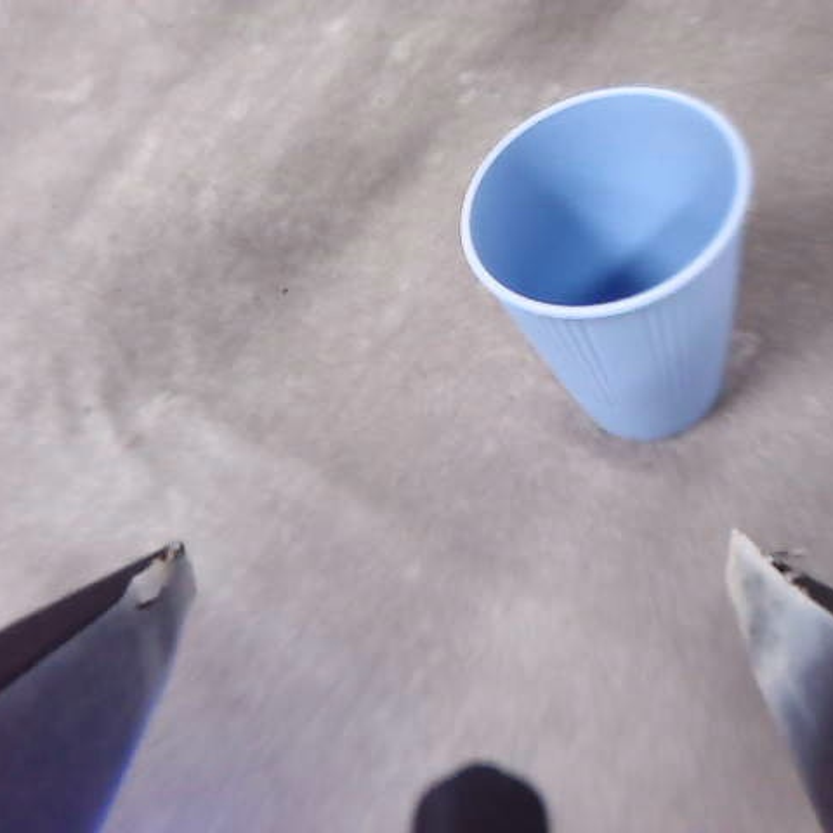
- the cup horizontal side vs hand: Right
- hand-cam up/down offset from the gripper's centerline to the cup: Up: 3.9 cm
